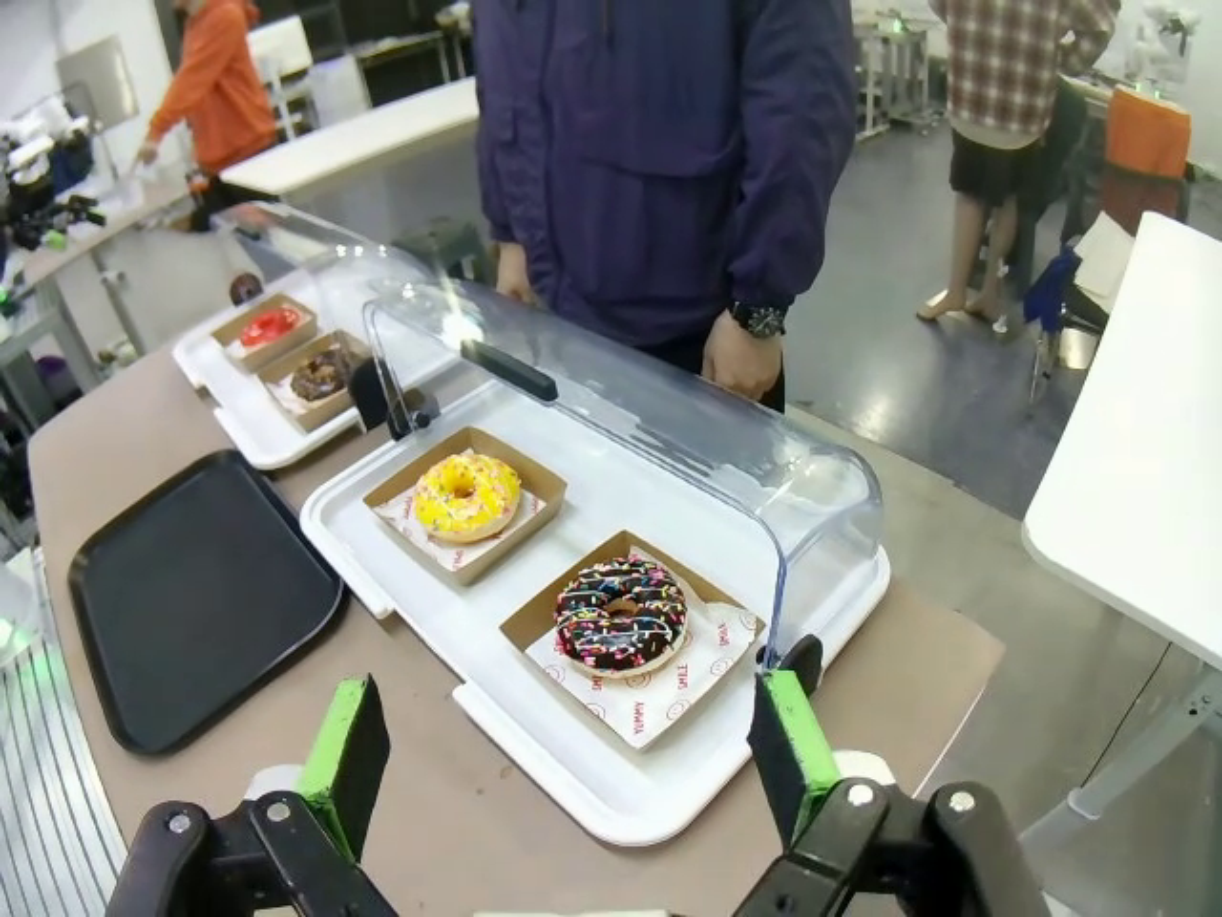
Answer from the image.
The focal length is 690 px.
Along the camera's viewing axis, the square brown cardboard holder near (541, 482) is 0.604 meters out.
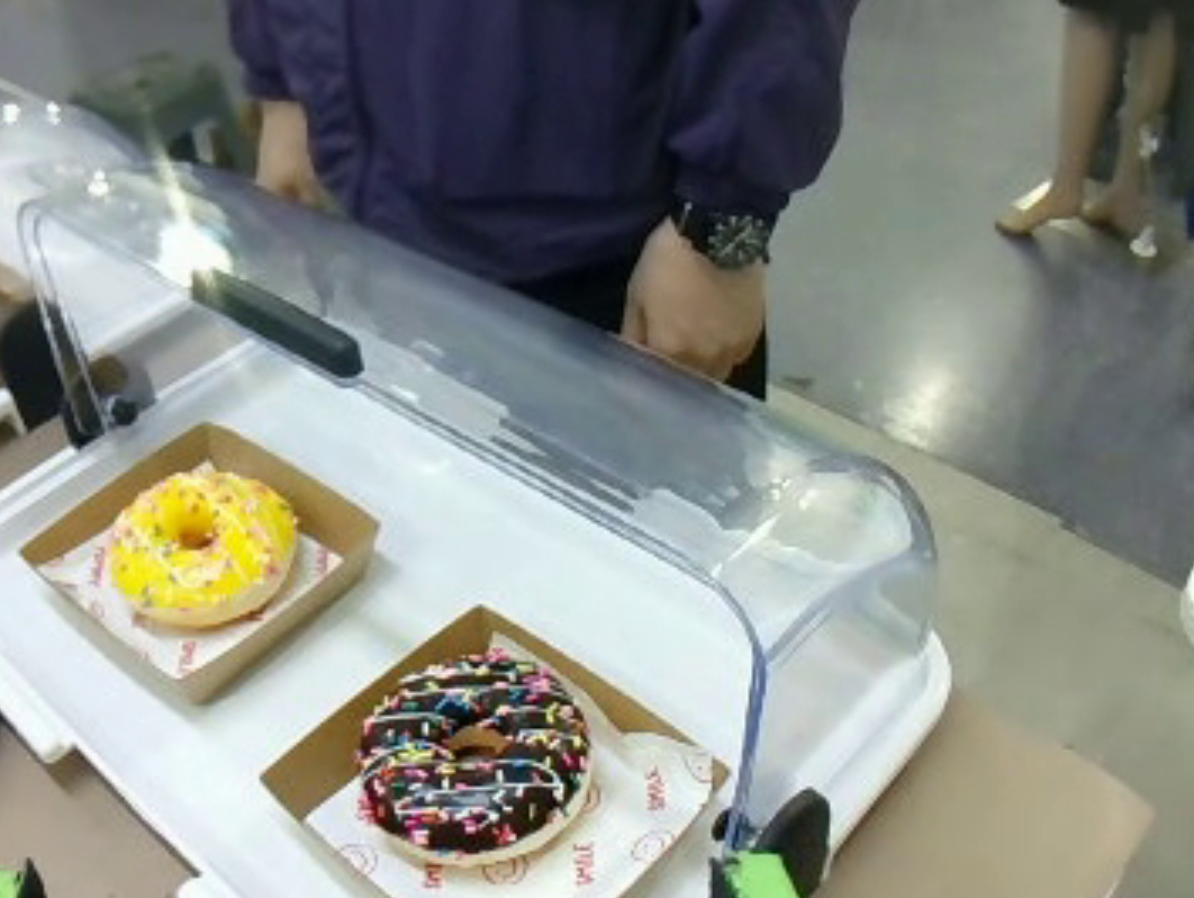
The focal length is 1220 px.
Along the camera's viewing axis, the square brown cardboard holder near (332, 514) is 0.604 meters out.
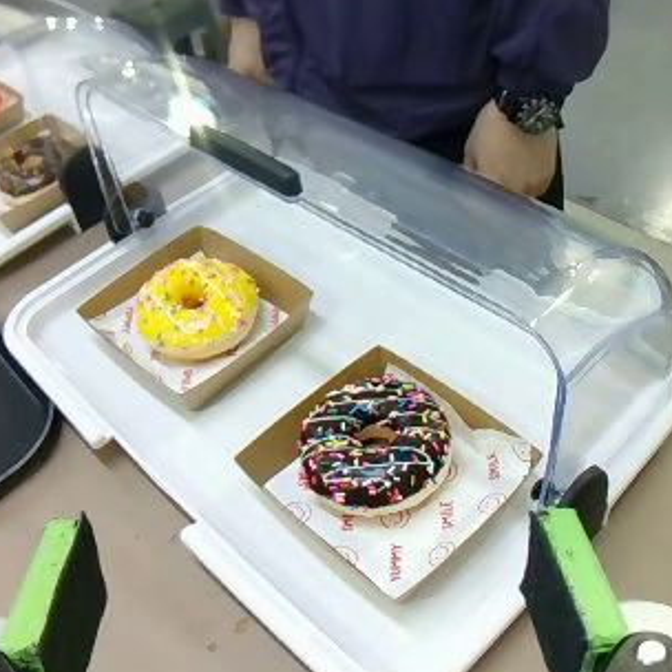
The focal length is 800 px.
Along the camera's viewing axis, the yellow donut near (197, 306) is 0.604 meters out.
